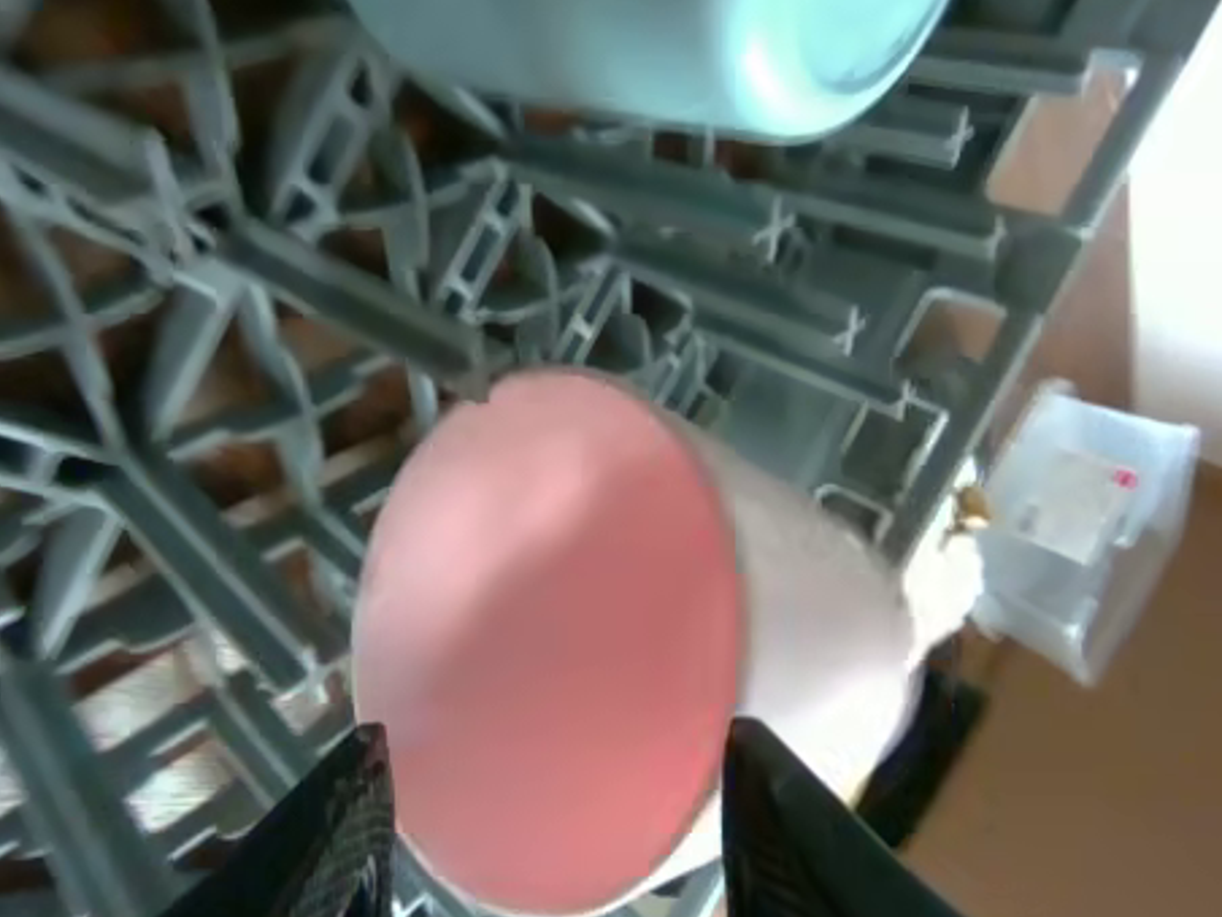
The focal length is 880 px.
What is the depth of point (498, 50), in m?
0.14
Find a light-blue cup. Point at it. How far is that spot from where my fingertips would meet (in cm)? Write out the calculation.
Where the fingertips would meet: pixel (555, 767), depth: about 9.5 cm
Light-blue cup: pixel (642, 33), depth: about 11.7 cm
Ahead = object depth - fingertip depth = 11.7 - 9.5 = 2.2 cm
Right of the fingertips: about 1.1 cm
Down from the fingertips: about -9.0 cm
Total distance = sqrt(ahead^2 + right^2 + down^2) = sqrt(2.2^2 + 1.1^2 + (-9.0)^2) = 9.3 cm
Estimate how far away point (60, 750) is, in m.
0.17
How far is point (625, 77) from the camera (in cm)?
12.8
